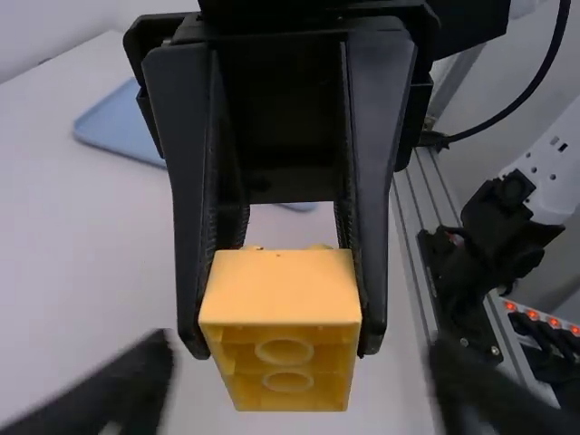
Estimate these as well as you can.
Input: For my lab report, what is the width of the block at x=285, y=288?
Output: 3.0 cm
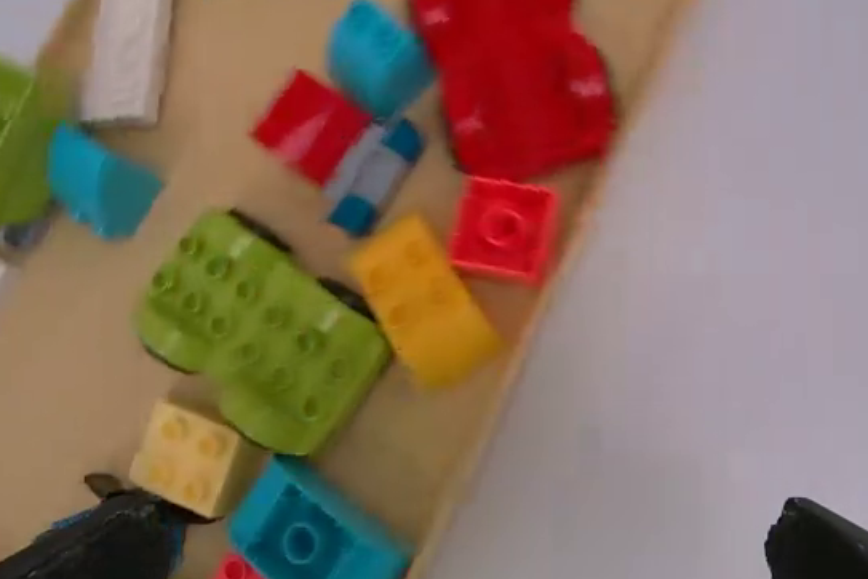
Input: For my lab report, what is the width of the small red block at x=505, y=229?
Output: 3.4 cm
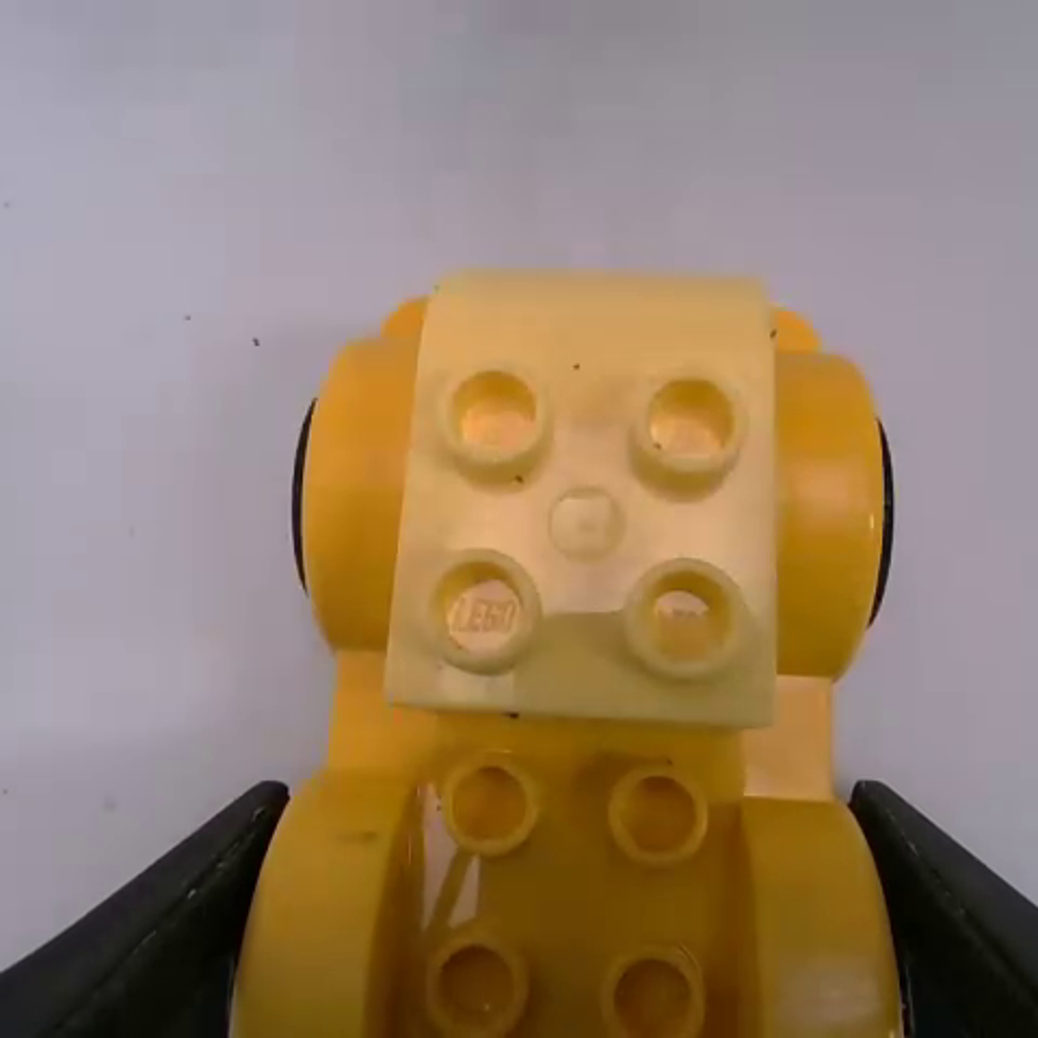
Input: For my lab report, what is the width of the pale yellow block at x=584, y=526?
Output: 3.1 cm
